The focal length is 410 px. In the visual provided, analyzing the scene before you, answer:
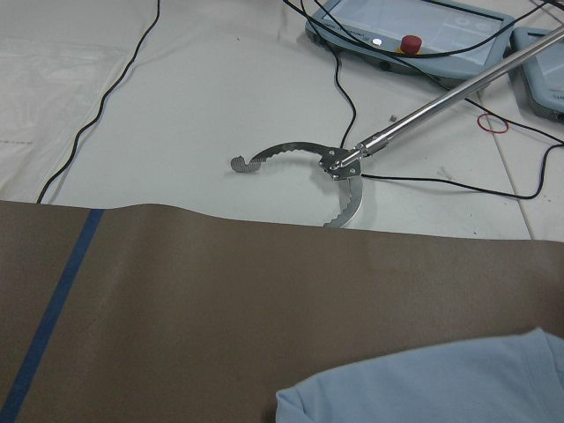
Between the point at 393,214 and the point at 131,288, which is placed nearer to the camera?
the point at 131,288

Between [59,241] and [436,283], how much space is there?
263 mm

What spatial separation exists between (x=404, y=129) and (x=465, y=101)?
15.8cm

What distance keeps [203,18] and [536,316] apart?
2.181 feet

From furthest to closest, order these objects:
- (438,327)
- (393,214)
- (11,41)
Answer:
1. (11,41)
2. (393,214)
3. (438,327)

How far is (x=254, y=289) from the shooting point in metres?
0.271

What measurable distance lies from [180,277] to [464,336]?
18.7 cm

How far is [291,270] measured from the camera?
0.281m

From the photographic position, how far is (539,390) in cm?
23.8

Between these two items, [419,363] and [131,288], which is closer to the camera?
[419,363]

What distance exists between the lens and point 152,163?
484 millimetres

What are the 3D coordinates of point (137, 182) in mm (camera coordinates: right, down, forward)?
(-163, -35, 464)

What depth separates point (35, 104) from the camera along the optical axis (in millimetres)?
540

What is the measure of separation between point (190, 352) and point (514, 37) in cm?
69.0

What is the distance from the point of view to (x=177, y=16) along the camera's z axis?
0.702 metres

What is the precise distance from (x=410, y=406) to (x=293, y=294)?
0.094 metres

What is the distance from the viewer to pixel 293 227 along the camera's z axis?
303mm

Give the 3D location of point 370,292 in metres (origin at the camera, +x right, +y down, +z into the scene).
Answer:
(0.059, 0.052, 0.274)

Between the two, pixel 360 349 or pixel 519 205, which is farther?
pixel 519 205

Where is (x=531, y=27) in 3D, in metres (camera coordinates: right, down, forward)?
(0.408, -0.305, 0.666)

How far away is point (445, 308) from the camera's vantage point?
0.882 ft

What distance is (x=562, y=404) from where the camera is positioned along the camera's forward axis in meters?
0.234

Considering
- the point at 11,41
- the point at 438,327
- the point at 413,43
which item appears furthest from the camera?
the point at 11,41
